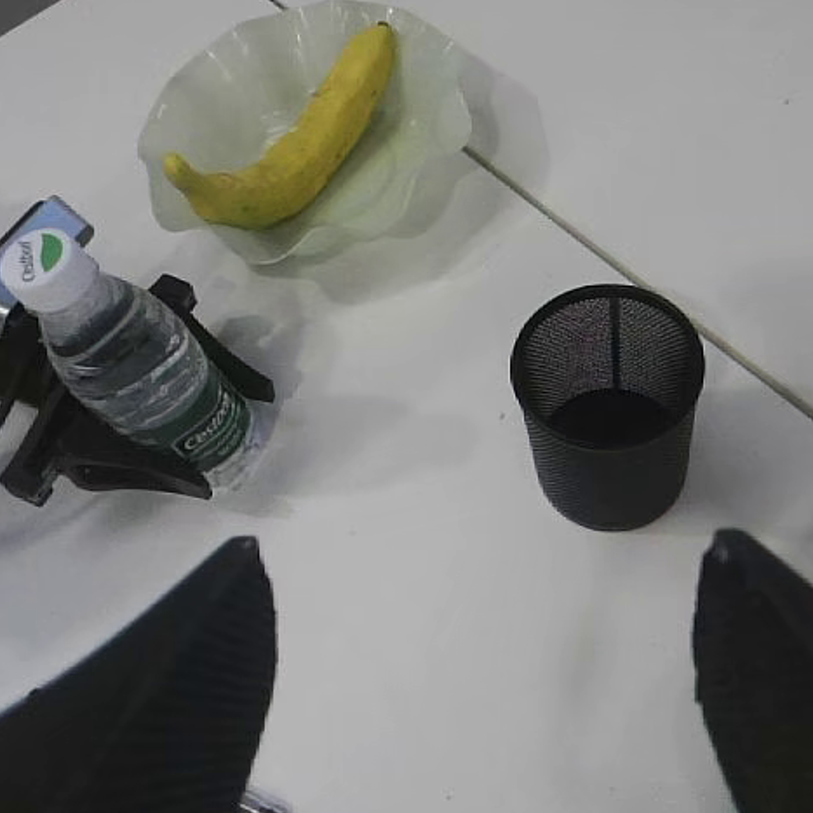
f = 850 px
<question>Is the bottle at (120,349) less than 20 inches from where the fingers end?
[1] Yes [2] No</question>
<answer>[1]</answer>
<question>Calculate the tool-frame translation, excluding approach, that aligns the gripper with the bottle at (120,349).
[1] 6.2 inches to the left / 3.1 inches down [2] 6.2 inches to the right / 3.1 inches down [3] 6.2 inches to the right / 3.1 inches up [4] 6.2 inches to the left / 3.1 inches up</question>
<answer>[1]</answer>
